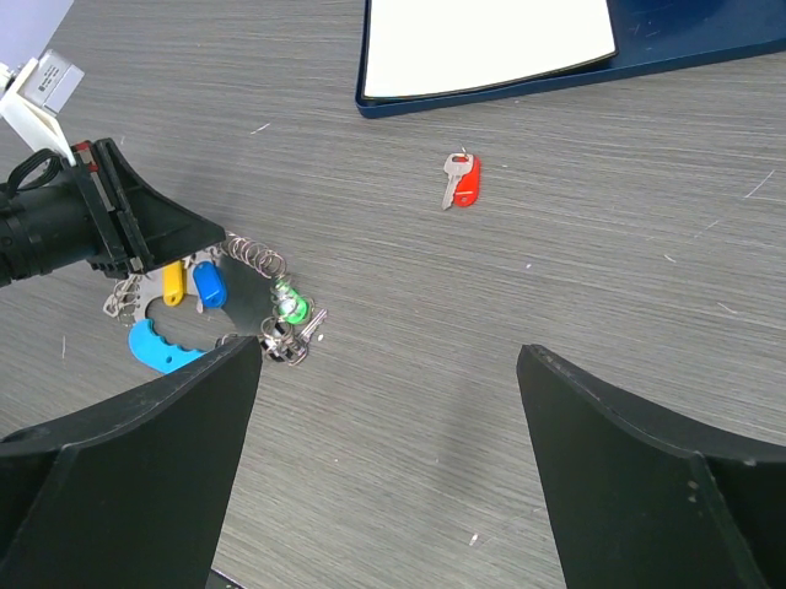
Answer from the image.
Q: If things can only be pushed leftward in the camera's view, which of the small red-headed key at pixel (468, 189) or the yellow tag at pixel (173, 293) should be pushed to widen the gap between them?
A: The yellow tag.
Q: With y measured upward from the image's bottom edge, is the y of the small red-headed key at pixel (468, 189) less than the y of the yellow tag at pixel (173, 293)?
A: No.
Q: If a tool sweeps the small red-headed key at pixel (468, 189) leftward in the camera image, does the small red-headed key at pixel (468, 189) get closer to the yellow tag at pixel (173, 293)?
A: Yes.
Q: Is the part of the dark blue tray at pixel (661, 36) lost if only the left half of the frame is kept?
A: Yes.
